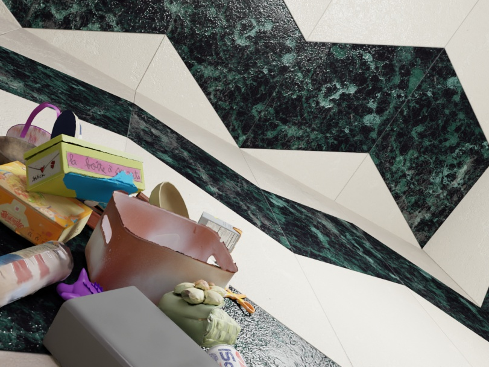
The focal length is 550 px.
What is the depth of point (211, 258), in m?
1.372
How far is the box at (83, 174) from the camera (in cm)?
109.9
